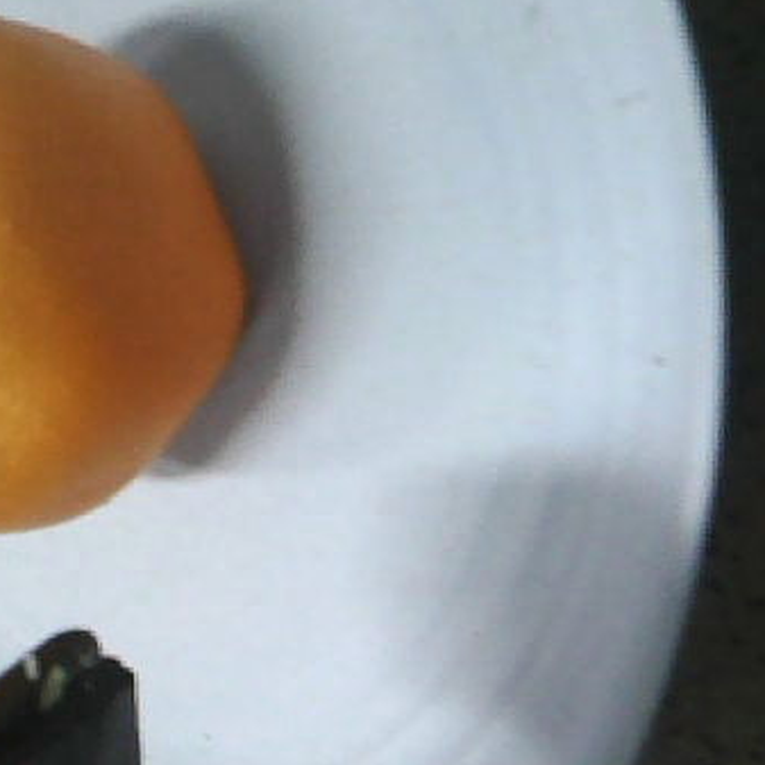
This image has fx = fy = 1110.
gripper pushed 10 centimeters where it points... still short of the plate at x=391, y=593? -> no
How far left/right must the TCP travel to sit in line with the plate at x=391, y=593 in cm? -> left by 1.6
